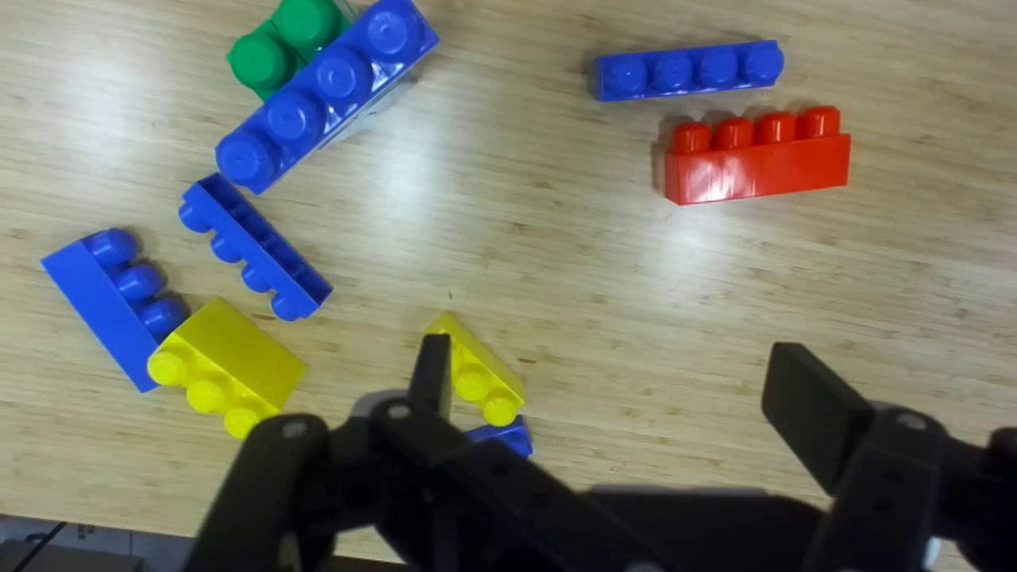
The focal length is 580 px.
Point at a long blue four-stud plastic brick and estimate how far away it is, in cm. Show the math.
Location: (217, 209)
Endpoints: (190, 187), (315, 309)
Size in pixels = √((315 − 190)² + (309 − 187)²) = 175 px
Real size ≈ 12.3 cm
Distance = focal length × real size / size in pixels = 580 × 12.3 / 175 = 40.8 cm
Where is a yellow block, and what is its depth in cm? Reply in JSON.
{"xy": [220, 358], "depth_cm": 42.1}
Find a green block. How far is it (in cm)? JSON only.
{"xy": [270, 54], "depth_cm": 28.1}
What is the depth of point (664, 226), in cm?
47.4
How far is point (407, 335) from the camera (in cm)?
49.7
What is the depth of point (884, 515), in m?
0.08
